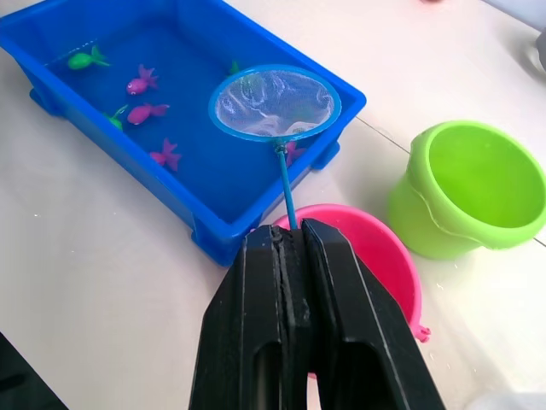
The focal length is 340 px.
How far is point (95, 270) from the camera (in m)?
0.288
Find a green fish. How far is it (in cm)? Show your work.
Location: (82, 60)
Endpoints: (69, 59), (103, 55)
Apparent size = sqrt((103 - 69)^2 + (59 - 55)^2) = 34 px
Real size: about 3.4 cm
Distance from the camera = focal length * real size / apparent size = 340 * 3.4 / 34 = 34.0 cm
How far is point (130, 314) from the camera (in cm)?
27.7
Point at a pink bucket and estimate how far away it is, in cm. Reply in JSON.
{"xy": [376, 245], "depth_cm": 27.6}
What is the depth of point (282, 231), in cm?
8.5
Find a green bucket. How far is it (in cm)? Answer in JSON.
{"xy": [469, 192], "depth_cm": 33.6}
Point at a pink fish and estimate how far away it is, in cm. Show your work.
Location: (139, 114)
Endpoints: (127, 119), (166, 105)
Apparent size = sqrt((166 - 127)^2 + (119 - 105)^2) = 41 px
Real size: about 4.2 cm
Distance from the camera = focal length * real size / apparent size = 340 * 4.2 / 41 = 34.8 cm
